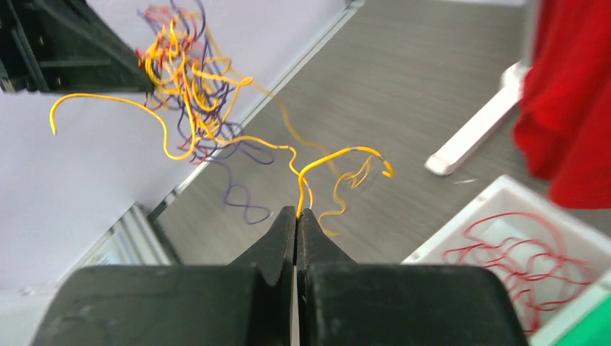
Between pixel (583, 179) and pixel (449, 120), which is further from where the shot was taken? pixel (449, 120)
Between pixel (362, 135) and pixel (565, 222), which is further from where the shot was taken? pixel (362, 135)
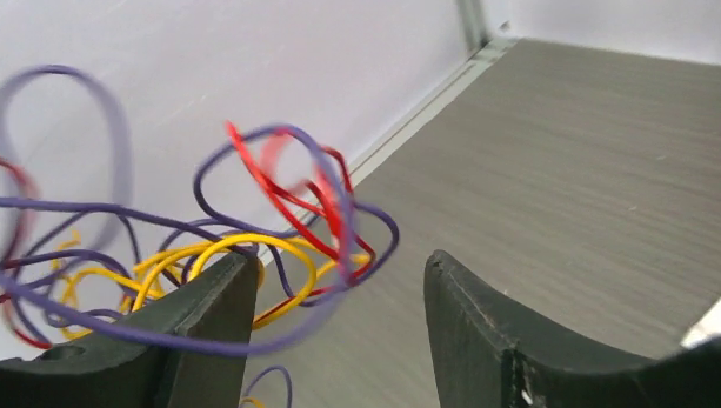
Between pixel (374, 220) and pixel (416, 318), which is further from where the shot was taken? pixel (374, 220)
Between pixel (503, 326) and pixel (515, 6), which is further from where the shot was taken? pixel (515, 6)
